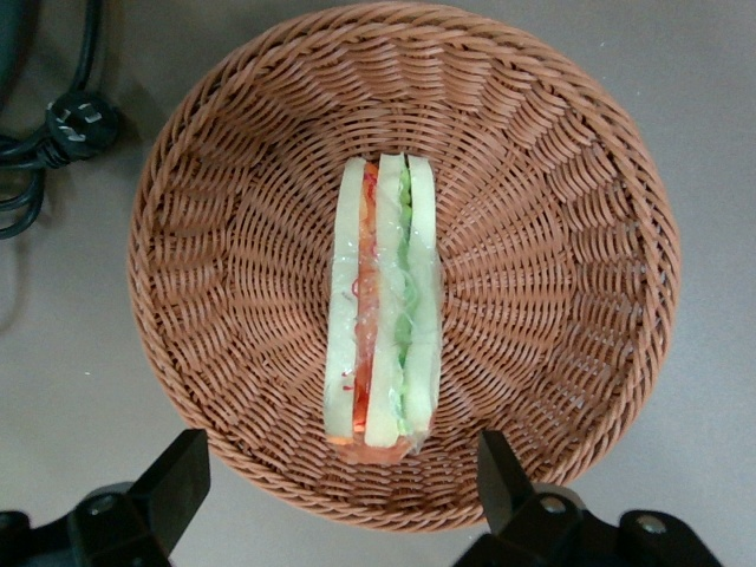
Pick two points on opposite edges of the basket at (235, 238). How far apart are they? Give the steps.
True span ≈ 29.0 cm
Edge pixels: (152, 369), (649, 157)
Apparent span = √((649 − 152)² + (369 − 157)²) = 540 px
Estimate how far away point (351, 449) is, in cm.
18.2
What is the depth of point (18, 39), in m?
0.280
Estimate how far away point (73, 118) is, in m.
0.265
